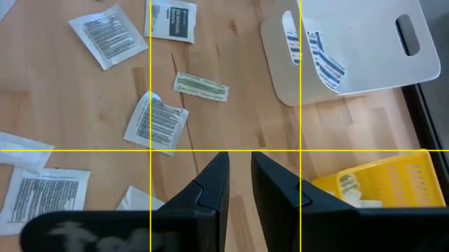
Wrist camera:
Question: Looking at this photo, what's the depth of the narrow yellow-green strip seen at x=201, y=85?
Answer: Roughly 25.5 cm from the viewpoint.

